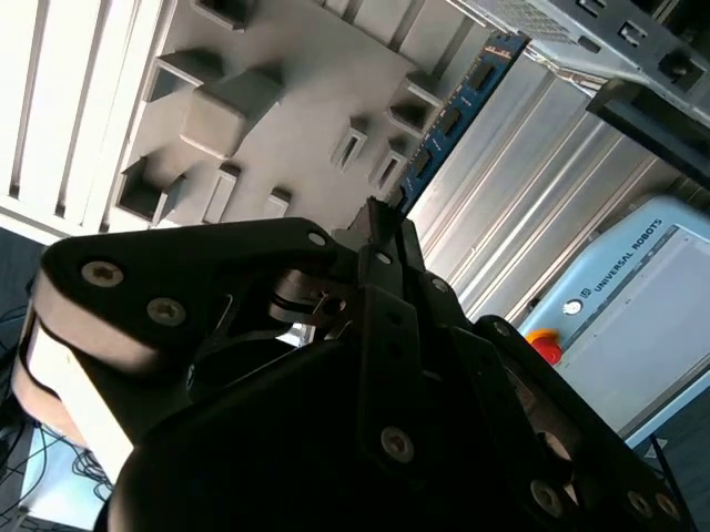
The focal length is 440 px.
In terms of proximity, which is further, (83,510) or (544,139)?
(83,510)

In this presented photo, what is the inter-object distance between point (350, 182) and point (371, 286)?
0.281 m

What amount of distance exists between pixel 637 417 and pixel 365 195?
411 mm

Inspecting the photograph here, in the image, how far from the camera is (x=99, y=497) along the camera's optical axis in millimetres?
1797

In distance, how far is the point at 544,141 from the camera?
14.26 inches

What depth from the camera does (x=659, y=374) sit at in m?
0.467

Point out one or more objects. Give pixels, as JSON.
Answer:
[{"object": "cream-white band", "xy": [51, 371]}]

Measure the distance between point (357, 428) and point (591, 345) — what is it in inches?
17.25

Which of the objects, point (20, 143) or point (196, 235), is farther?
point (20, 143)

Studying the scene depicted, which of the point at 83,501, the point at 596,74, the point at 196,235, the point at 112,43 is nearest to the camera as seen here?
the point at 196,235

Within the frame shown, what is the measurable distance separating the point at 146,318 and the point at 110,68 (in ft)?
1.120

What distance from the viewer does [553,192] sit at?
38.5 cm

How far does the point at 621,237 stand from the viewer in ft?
1.210

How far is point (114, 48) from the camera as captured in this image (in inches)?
12.84

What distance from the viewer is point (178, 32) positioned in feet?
1.044

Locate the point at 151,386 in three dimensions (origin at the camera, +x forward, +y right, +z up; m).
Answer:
(0.073, -0.034, -0.021)

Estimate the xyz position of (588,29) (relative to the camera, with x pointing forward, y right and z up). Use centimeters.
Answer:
(17.2, 9.3, 9.3)

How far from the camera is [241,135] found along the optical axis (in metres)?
0.223
